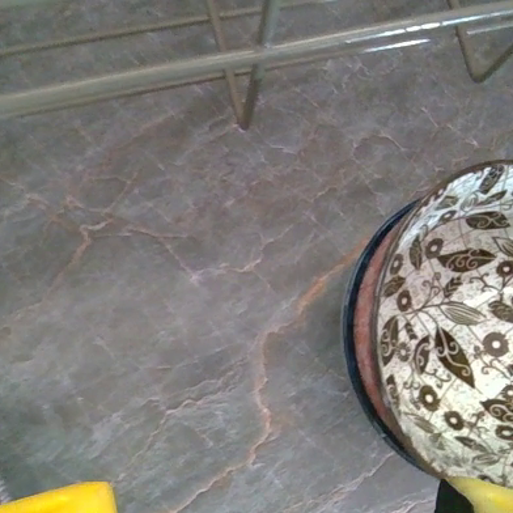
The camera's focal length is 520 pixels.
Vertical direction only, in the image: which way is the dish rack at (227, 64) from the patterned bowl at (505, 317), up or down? Up
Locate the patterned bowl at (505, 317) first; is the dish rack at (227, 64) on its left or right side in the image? Left
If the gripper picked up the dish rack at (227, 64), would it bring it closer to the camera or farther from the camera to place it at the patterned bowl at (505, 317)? Farther
